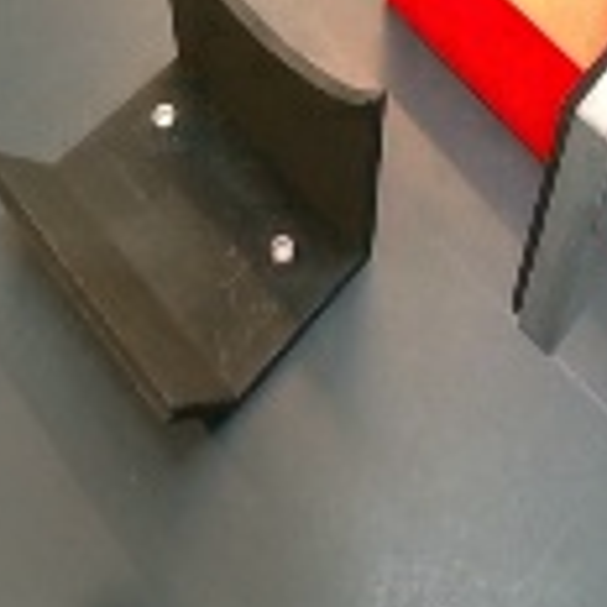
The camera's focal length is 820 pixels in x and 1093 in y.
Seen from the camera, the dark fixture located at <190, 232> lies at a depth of 0.341 m.
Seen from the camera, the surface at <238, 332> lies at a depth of 0.323 m.
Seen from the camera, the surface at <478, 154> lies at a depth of 0.365 m.
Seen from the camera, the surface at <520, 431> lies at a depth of 0.312 m.
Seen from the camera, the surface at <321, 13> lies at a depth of 0.402 m.
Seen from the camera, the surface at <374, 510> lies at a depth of 0.300 m.
